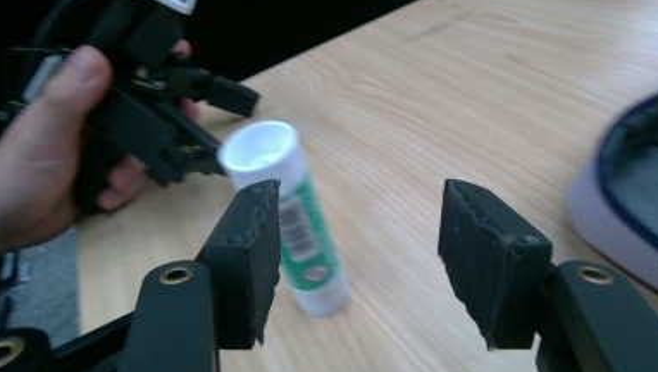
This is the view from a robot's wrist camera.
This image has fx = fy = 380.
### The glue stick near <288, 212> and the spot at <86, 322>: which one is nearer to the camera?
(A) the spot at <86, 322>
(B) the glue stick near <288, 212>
B

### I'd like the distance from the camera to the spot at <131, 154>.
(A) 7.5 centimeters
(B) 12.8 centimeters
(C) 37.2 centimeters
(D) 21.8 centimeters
D

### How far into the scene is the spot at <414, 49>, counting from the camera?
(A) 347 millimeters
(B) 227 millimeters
A

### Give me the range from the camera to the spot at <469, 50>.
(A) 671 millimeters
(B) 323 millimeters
B

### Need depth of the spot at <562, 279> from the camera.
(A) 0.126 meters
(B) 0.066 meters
B

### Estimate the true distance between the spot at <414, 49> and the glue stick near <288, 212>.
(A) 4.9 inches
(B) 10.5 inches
B

